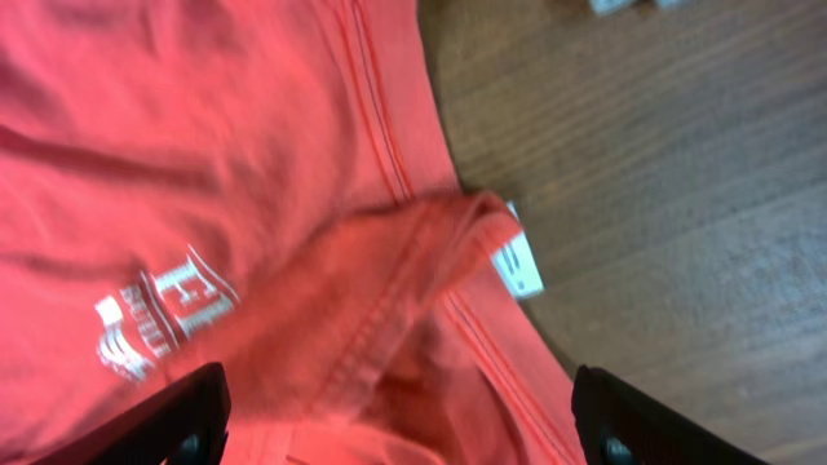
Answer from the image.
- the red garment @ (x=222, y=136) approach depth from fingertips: 80mm
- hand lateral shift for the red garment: Left 68mm
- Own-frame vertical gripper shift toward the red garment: Up
